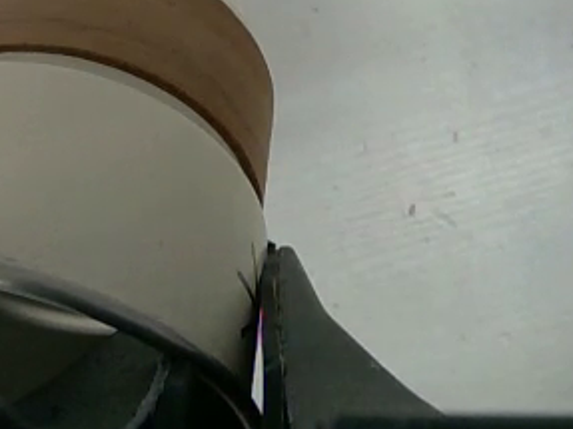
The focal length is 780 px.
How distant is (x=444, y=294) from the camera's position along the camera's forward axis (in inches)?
10.06

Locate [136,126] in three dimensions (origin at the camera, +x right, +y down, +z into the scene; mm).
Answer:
(-22, -13, 115)

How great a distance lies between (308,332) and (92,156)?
0.125 feet

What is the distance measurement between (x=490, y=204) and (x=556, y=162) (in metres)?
0.024

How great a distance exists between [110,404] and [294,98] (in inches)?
6.46

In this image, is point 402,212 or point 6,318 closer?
point 6,318

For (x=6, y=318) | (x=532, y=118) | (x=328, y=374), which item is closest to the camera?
(x=328, y=374)

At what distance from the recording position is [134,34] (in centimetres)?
12.5

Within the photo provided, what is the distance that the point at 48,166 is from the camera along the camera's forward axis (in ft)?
0.341

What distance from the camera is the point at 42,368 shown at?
15.0cm

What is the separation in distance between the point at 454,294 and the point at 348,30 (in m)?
0.092

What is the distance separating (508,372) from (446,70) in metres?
0.104

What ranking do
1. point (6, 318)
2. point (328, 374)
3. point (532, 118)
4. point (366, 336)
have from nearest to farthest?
point (328, 374), point (6, 318), point (532, 118), point (366, 336)

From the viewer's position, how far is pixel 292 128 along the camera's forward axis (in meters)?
0.240

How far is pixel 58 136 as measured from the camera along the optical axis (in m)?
0.107

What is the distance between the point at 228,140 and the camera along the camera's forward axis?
0.130 m

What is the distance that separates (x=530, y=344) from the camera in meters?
0.260

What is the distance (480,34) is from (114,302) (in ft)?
0.543

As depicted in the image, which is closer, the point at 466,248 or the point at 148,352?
the point at 148,352

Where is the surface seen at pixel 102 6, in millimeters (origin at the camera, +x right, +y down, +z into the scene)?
(-30, -34, 127)

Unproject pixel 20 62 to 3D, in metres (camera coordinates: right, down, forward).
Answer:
(-0.040, -0.023, 0.115)

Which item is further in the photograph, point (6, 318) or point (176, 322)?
point (6, 318)

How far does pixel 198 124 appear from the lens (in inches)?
4.88
